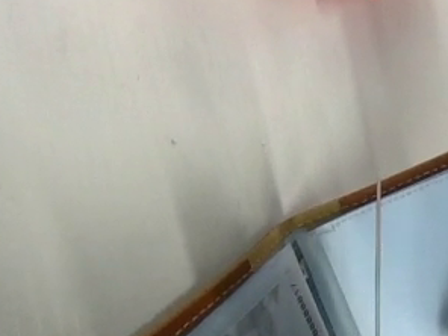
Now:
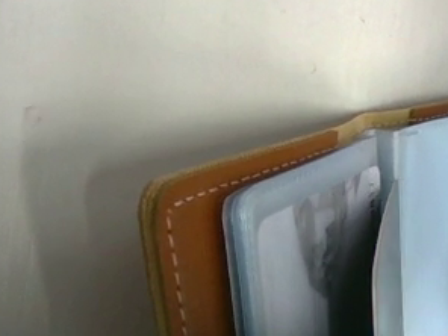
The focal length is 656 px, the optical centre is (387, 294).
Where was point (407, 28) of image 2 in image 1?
[302, 129]
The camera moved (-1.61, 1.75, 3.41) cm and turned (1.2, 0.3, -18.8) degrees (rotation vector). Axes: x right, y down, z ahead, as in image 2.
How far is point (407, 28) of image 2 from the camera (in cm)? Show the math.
Same point in image 1: (302, 129)
Lens distortion: small
With the camera's turn undone = (302, 129) rotated by (-1.2, -0.3, 18.8) degrees = (354, 124)
Disparity in y = 124 - 28 = 96 px
Pixels from centre = 124 - 294 = -170 px
Depth = (focal length * move down - pixels from centre * move ahead) / disparity = (656 * 1.75 - (-170) * 3.41) / 96 = (1148 - (-579.7)) / 96 = 1727.7 / 96 = 18.0 cm
